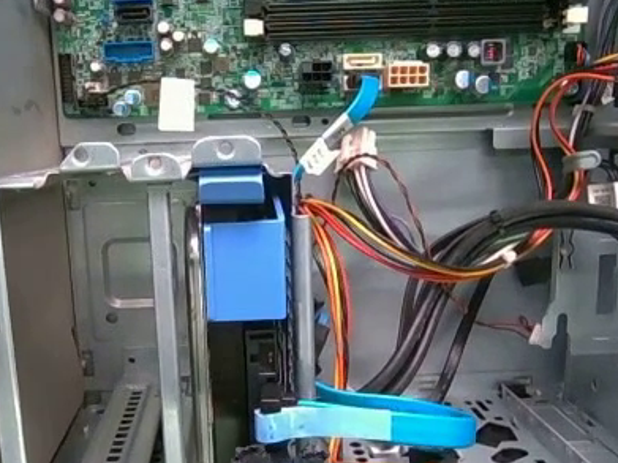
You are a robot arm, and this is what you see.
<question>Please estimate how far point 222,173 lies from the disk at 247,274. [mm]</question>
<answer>About 27 mm</answer>
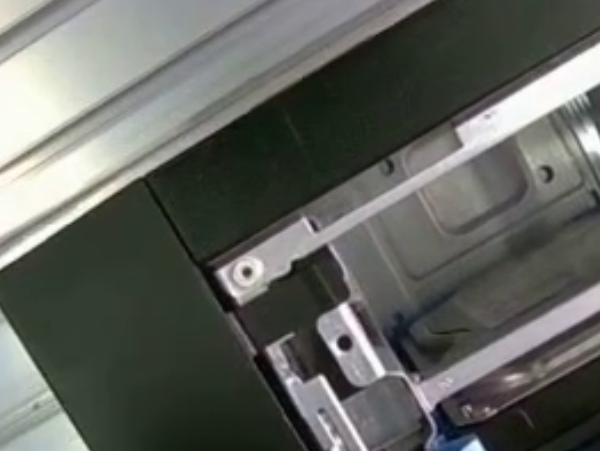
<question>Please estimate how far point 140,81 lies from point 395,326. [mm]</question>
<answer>About 128 mm</answer>
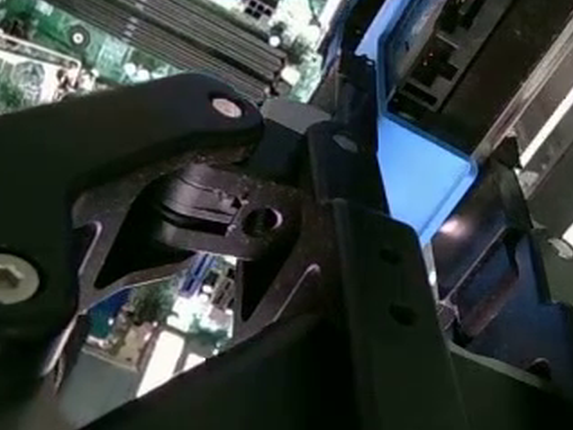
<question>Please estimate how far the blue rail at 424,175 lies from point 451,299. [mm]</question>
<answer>About 26 mm</answer>
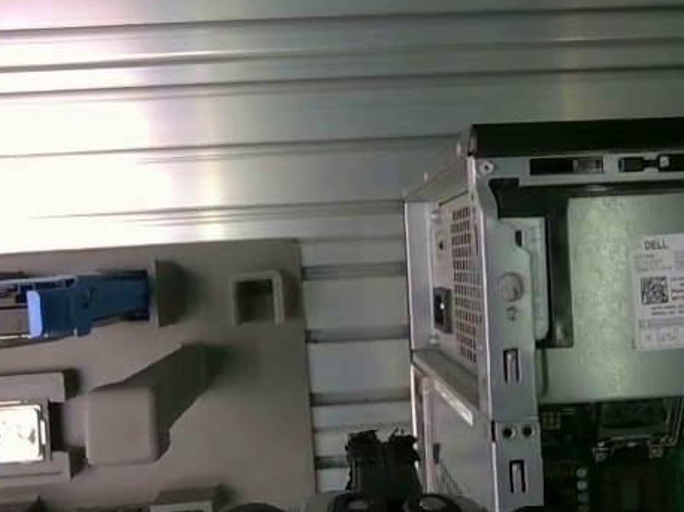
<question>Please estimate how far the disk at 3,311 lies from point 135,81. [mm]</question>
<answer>About 203 mm</answer>
